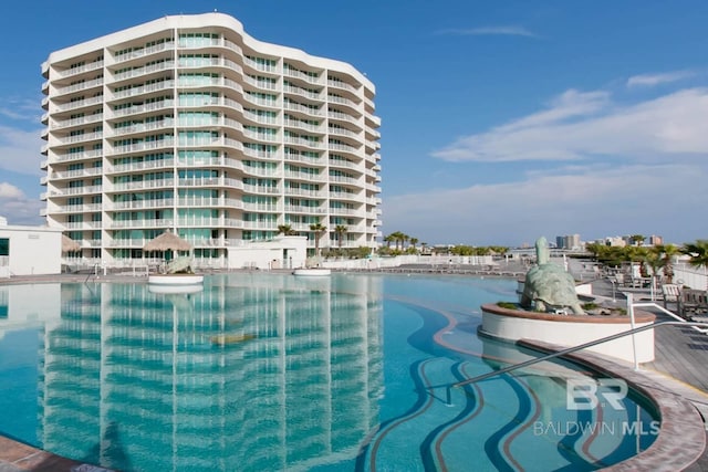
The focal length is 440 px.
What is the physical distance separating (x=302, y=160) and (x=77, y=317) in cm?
4146

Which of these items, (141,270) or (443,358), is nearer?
(443,358)

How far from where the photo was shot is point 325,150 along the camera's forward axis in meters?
56.8

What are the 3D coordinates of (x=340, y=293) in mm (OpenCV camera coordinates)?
(-723, 3008, 23000)

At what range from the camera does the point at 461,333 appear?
12508 millimetres

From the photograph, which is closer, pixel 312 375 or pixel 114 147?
pixel 312 375

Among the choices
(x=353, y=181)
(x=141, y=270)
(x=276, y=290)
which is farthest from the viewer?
(x=353, y=181)

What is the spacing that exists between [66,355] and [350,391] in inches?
270

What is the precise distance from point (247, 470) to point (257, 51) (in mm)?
53478

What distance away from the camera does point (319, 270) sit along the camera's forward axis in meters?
35.0

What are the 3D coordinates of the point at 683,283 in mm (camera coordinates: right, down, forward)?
(14273, 2063, 19078)

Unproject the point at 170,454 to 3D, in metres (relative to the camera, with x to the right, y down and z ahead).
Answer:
(-2.21, 2.65, 5.32)

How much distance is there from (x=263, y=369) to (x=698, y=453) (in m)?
6.92

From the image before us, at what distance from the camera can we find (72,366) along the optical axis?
9.02 metres

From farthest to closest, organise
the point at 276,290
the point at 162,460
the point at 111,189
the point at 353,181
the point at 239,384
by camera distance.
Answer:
1. the point at 353,181
2. the point at 111,189
3. the point at 276,290
4. the point at 239,384
5. the point at 162,460

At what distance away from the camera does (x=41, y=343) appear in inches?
444

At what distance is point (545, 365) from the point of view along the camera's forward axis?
857 centimetres

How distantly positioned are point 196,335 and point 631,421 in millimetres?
10187

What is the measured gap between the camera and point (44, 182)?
179 ft

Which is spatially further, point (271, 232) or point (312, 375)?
point (271, 232)

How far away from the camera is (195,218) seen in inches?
1847

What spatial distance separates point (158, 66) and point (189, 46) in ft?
13.2

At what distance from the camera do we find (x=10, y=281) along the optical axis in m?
28.1
